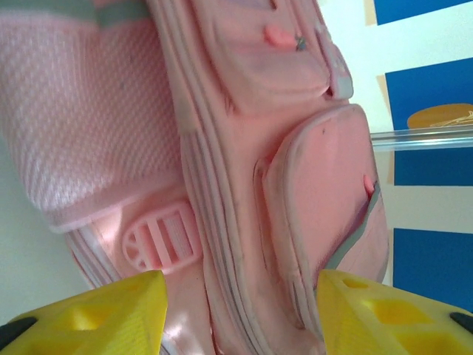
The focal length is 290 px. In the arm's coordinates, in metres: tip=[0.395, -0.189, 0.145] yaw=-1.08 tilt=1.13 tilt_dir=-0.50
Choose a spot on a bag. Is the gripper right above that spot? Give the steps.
Bag: pixel (197, 149)
Where the gripper would land: (41, 253)
Offset right in the image ≈ 0.019 m
Offset up in the image ≈ 0.050 m
Image right, in the arm's axes = (cos(yaw), sin(yaw)) = (cos(-1.08), sin(-1.08)) = (0.471, -0.882)
Image up, in the arm's axes = (-sin(yaw), cos(yaw)) = (0.882, 0.471)
Move = offset right × image right + offset up × image up = 0.019 × (0.471, -0.882) + 0.050 × (0.882, 0.471) = (0.053, 0.007) m
Goal = tip + move = (0.395, -0.189) + (0.053, 0.007) = (0.448, -0.182) m
Distance to move = √(0.053² + 0.007²) = 0.053 m
Lined up (within 0.02 m)? 0.053 ≥ 0.02, so no
